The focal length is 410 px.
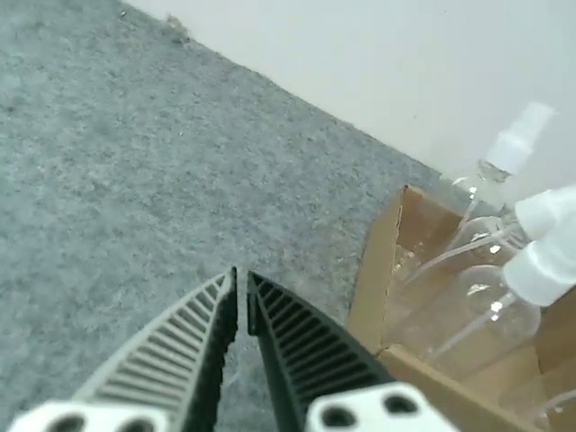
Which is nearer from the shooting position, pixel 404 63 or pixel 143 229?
pixel 143 229

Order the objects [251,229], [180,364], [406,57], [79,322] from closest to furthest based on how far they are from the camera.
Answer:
1. [180,364]
2. [79,322]
3. [251,229]
4. [406,57]

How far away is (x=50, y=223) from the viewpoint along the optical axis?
215 mm

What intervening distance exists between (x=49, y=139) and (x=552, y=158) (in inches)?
19.04

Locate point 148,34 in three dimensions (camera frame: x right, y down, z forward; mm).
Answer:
(-121, -163, 357)

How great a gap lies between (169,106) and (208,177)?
0.240 ft

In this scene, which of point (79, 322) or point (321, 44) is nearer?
point (79, 322)

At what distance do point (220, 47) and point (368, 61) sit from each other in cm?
16.5

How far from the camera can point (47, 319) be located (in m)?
0.19

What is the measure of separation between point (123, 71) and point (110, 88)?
0.03 metres

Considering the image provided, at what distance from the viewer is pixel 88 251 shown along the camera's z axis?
0.699ft

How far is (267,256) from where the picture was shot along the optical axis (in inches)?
9.99

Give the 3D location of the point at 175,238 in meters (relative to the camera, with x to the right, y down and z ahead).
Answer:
(-0.065, 0.010, 0.237)

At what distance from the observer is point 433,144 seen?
1.566 feet

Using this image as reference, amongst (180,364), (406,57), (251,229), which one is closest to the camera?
(180,364)

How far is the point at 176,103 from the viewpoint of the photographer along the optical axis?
0.31 meters

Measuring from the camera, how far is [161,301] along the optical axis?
210 millimetres

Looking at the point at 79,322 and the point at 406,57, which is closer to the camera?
the point at 79,322

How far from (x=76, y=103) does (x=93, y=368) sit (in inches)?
7.19

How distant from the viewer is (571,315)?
1.019ft

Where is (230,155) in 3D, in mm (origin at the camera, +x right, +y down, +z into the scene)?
(-41, -48, 297)

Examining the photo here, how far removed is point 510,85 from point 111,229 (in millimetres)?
405

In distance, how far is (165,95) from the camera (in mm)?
312
